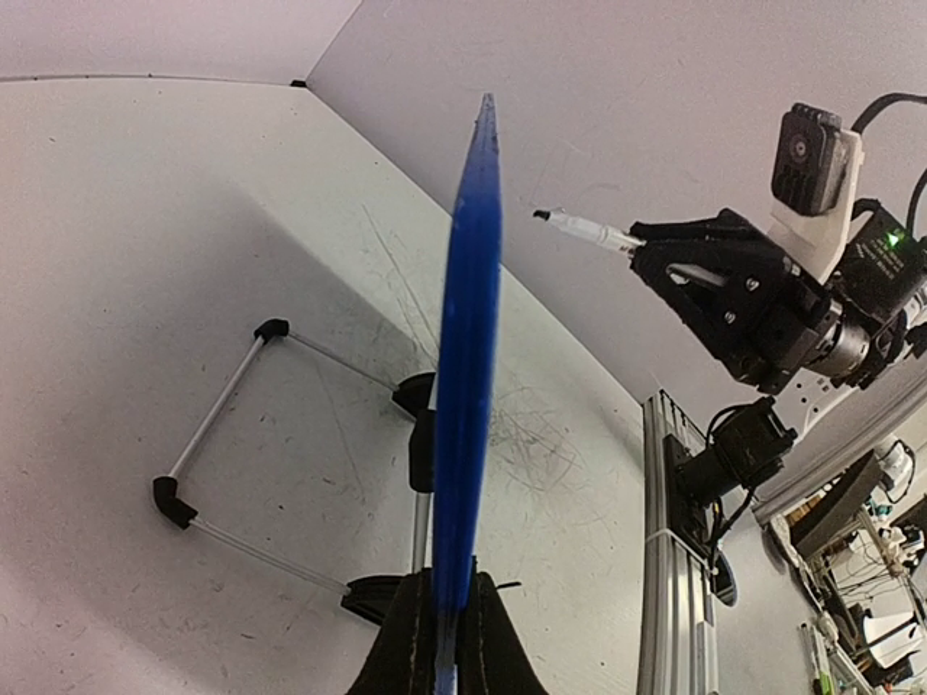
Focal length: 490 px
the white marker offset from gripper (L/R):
right: 7.4 cm
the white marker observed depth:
21.6 cm
